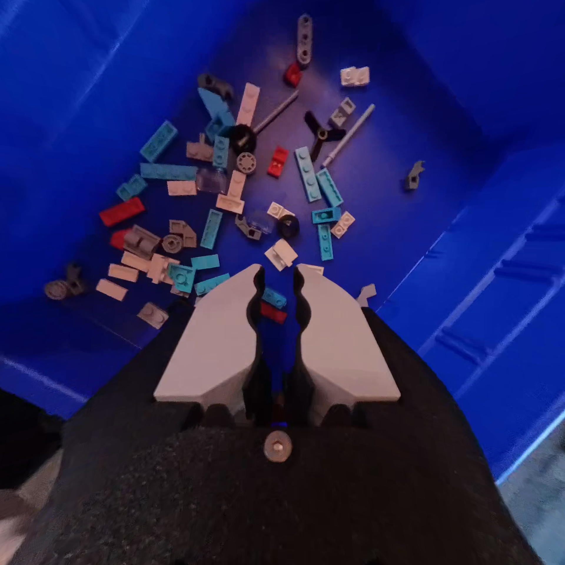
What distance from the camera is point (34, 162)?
0.307 ft

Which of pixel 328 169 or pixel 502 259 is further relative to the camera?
pixel 328 169

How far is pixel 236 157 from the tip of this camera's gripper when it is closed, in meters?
0.074

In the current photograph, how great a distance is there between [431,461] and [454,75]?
20.4 centimetres

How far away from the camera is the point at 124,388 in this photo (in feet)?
0.212

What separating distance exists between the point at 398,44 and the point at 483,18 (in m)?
0.041

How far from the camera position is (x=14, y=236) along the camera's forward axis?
0.106 m

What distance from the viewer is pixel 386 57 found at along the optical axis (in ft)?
0.476

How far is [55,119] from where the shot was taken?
0.295 feet

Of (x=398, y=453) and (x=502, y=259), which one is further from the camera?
(x=502, y=259)

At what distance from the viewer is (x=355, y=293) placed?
17.2 centimetres

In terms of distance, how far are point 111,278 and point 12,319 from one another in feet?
0.153

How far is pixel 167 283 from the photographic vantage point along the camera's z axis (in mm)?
155

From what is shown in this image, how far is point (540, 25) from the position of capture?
109 mm

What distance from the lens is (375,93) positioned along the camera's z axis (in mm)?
148

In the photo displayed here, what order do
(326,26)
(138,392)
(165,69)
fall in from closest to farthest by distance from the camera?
(138,392), (165,69), (326,26)

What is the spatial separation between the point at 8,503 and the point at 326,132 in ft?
1.213

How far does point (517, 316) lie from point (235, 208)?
154 millimetres

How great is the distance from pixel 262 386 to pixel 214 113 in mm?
175

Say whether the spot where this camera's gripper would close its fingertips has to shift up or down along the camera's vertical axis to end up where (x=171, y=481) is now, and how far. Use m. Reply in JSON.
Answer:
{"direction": "down", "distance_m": 0.046}

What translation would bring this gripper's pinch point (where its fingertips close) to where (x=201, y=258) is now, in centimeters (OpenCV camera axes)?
(-4.9, -0.7, 0.5)

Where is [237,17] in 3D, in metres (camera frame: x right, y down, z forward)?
(-0.025, -0.145, 0.130)

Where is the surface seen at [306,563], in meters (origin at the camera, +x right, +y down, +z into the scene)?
(0.004, 0.044, 0.037)

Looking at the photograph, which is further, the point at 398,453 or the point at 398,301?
the point at 398,301

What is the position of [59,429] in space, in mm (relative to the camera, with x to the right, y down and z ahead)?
(-213, 141, 227)

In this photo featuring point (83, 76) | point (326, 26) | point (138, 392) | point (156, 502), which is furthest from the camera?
point (326, 26)

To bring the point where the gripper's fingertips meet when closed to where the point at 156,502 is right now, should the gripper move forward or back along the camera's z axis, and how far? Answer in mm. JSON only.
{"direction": "back", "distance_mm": 102}
